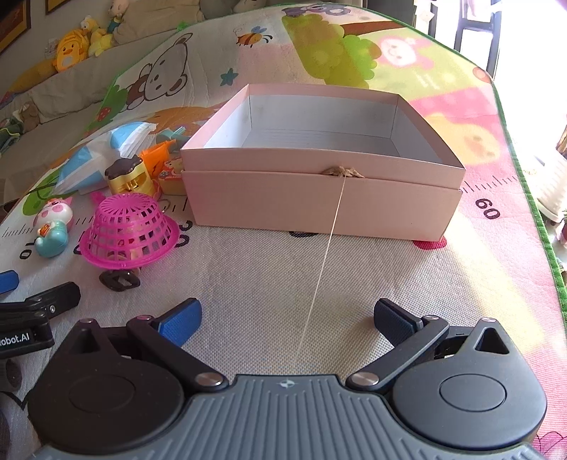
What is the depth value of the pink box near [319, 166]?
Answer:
That's 16.0 cm.
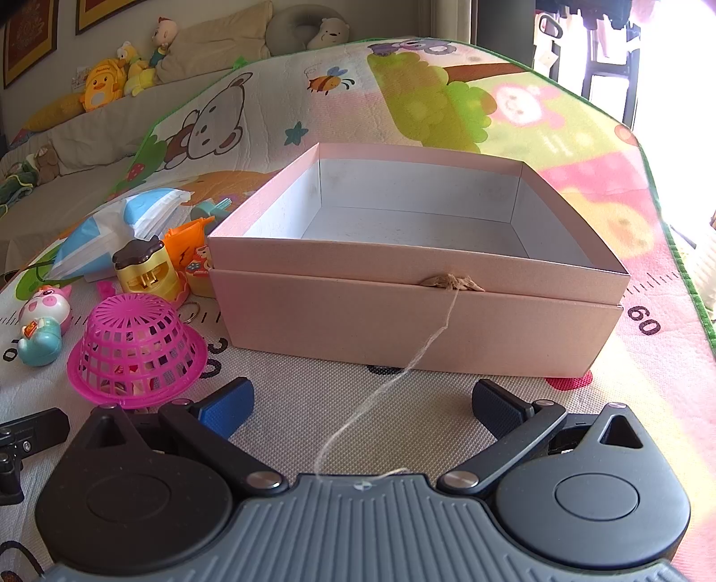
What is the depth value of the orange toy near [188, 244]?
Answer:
That's 21.8 cm.
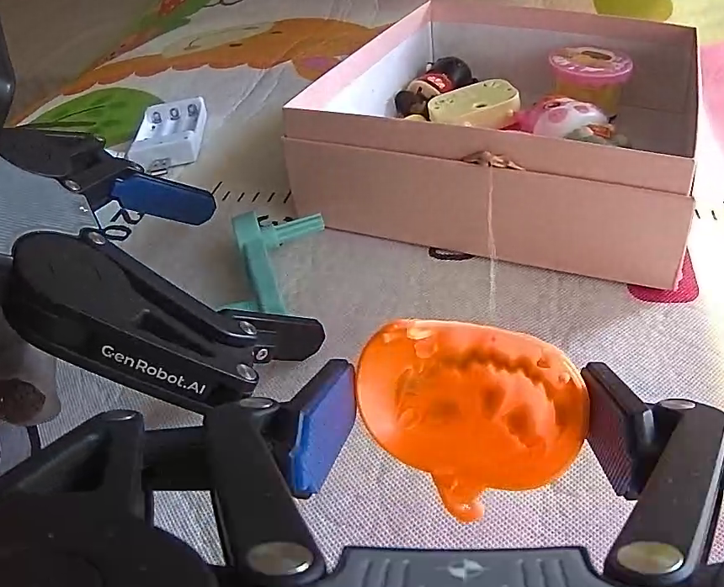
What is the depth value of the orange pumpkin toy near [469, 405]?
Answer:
That's 11.7 cm.
